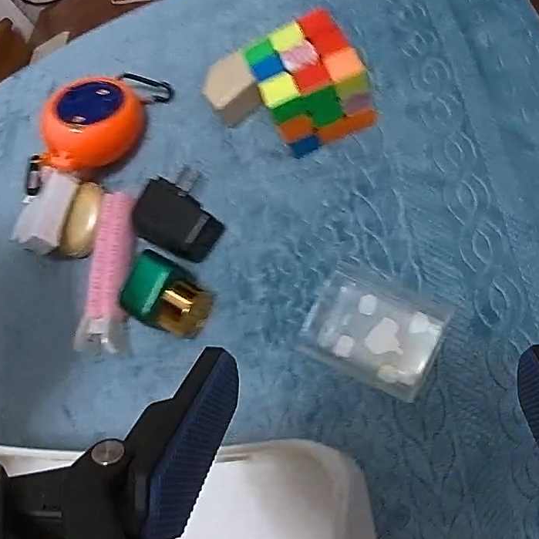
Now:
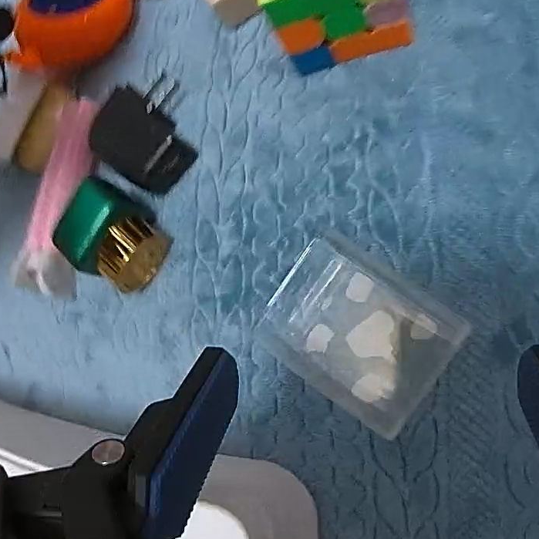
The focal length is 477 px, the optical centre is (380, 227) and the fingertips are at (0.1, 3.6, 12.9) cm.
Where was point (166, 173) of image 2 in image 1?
[204, 243]
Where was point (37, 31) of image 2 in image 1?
[68, 138]
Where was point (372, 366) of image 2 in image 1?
[386, 359]
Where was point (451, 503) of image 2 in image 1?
[464, 451]
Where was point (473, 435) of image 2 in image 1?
[470, 395]
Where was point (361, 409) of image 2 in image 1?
[384, 387]
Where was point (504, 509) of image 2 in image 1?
[505, 449]
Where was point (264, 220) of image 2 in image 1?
[287, 269]
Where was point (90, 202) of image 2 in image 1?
[148, 270]
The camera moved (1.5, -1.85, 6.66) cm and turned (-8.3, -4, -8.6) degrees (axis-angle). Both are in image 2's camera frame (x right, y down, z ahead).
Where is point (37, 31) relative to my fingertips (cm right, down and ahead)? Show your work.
Match in image 1: (68, 138)
Lens distortion: too large to triangulate
Estimated depth ≈ 19.1 cm
Right of the camera ≈ -18.5 cm
Down from the camera ≈ -10.6 cm
From the fingertips = (right, down, depth) - fingertips = (-18.5, -10.6, 19.1) - (0.1, 3.6, 12.9) = (-18.6, -14.2, 6.2) cm
Is that point where the fingertips would close? no
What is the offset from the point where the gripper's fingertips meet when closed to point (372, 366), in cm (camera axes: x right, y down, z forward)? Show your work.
Match in image 1: (386, 359)
Lens distortion: small
With the camera's turn undone = (386, 359) rotated by (8.3, 4, 8.6) degrees = (404, 289)
Shift in y = 289 - 366 = -77 px
Pixels from centre = 289 - 227 = 62 px
Depth = (focal length × move down - pixels from centre × move ahead) / shift = (477 × (-1.85) - 62 × 6.66) / (-77) = (-882.45 - 412.92) / (-77) = -1295.37 / (-77) = 16.8 cm
Right of the camera ≈ -0.3 cm
Down from the camera ≈ 5.1 cm
From the fingertips = (right, down, depth) - fingertips = (-0.3, 5.1, 16.8) - (0.1, 3.6, 12.9) = (-0.4, 1.5, 3.9) cm
Is that point where the fingertips would close? no
